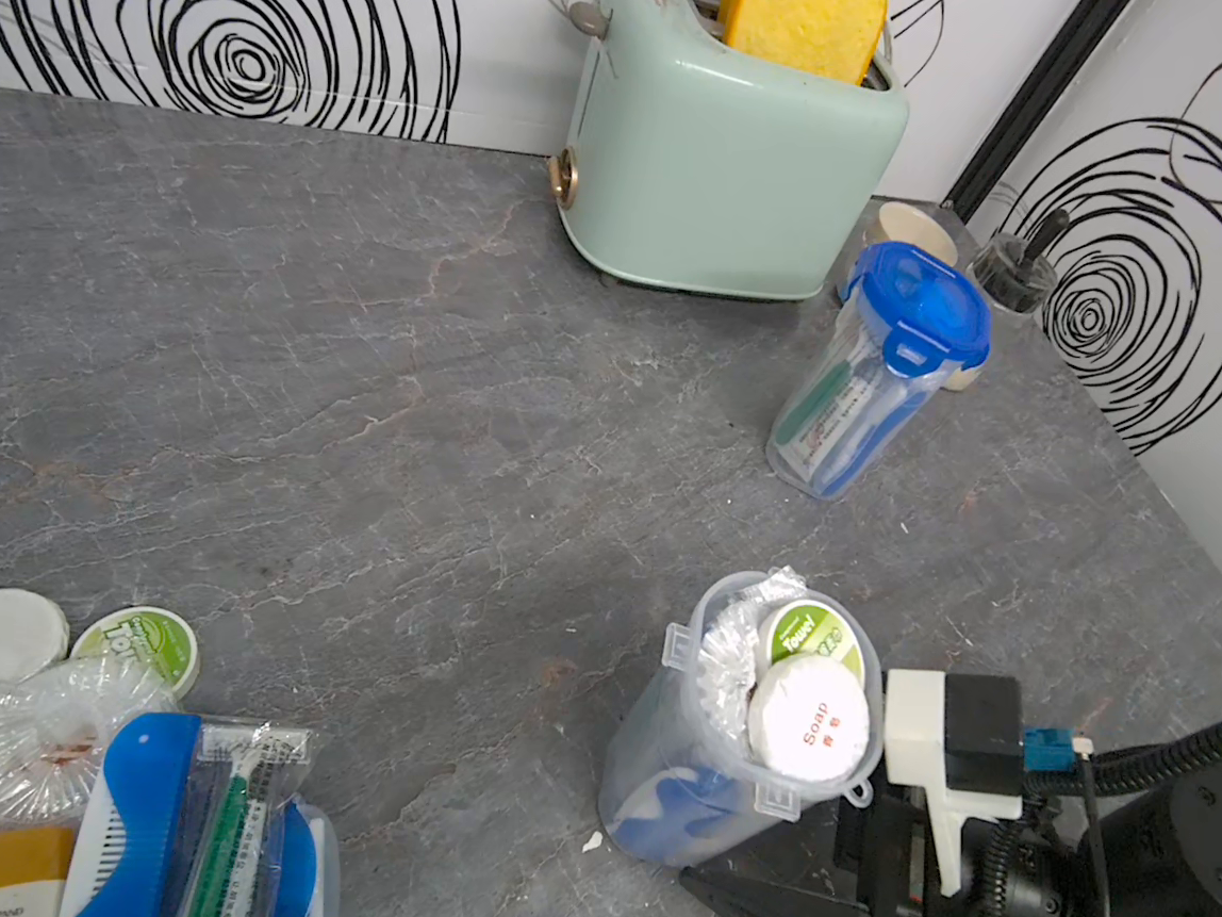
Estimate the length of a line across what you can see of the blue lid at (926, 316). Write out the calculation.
Physical size ~ 8.3 cm
Opposite edges: (880, 244), (956, 363)
Size in pixels = sqrt((956 - 880)**2 + (363 - 244)**2) = 141 px
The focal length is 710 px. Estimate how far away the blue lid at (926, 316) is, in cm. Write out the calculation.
Distance from the camera = focal length * physical size / size in pixels = 710 * 8.3 / 141 = 41.8 cm
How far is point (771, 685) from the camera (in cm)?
23.6
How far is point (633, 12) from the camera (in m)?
0.439
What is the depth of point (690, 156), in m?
0.470
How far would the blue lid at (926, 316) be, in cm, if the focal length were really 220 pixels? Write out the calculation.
Distance from the camera = focal length * physical size / size in pixels = 220 * 8.3 / 141 = 13.0 cm
